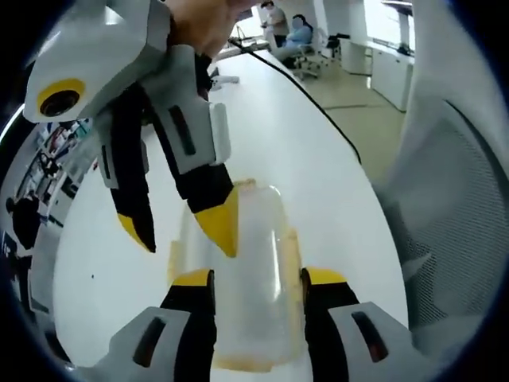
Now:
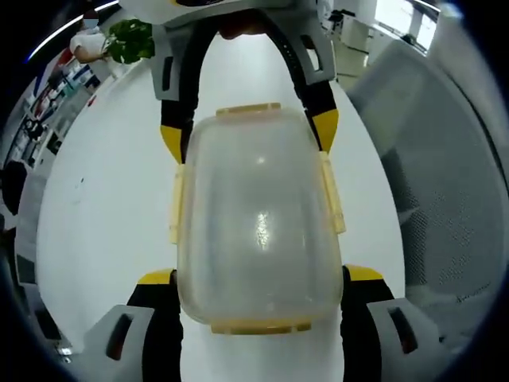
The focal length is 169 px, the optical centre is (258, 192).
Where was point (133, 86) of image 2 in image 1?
hidden
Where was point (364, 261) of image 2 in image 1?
out of view
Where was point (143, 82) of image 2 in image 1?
hidden
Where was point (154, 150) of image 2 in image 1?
[155, 283]
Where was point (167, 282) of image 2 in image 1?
on the gripper
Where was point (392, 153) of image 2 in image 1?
[420, 270]
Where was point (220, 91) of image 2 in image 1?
hidden
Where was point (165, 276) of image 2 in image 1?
on the gripper
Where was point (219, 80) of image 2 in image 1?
hidden
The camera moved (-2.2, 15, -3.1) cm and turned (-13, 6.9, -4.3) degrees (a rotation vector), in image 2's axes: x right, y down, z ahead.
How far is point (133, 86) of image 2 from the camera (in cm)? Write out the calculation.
Match in image 1: hidden, so can't triangulate
Depth by eye ≈ 36.9 cm
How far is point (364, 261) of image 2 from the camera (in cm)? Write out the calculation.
Match in image 1: out of view, so can't triangulate
Depth by eye ≈ 15.1 cm
